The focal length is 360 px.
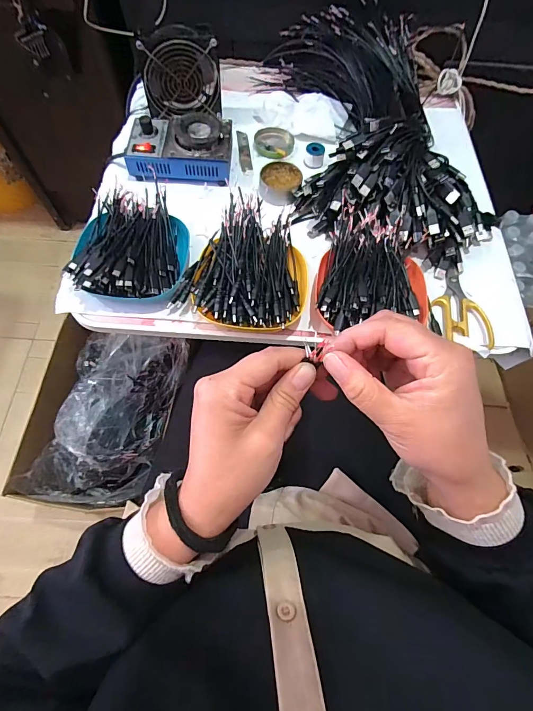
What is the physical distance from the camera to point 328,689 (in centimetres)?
19.3

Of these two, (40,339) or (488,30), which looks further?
(40,339)

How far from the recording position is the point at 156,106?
58.3cm

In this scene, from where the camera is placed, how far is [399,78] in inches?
24.53

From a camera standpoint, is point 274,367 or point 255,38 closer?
point 274,367

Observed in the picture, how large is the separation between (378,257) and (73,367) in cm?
64.6

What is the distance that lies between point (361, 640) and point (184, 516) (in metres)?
0.128

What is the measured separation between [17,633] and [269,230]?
446 millimetres

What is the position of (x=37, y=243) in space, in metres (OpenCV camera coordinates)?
(-0.692, -0.339, 1.089)

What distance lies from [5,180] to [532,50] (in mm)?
1341

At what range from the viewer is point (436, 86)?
65.4cm

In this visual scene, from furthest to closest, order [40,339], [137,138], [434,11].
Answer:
[40,339]
[434,11]
[137,138]

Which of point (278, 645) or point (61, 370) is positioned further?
point (61, 370)

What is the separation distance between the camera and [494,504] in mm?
227

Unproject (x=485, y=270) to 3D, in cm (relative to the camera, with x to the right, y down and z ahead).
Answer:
(32.3, -12.5, 53.2)

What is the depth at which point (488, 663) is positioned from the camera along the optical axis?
0.197 metres

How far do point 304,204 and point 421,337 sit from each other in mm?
381

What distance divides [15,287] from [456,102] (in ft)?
3.848

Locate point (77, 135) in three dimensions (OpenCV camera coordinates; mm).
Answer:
(-415, -483, 790)

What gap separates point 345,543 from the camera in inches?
11.26

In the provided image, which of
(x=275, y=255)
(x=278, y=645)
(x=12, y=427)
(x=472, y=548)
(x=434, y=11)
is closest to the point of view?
(x=278, y=645)

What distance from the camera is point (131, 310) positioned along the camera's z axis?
0.451 meters

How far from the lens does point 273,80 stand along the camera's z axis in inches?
26.17
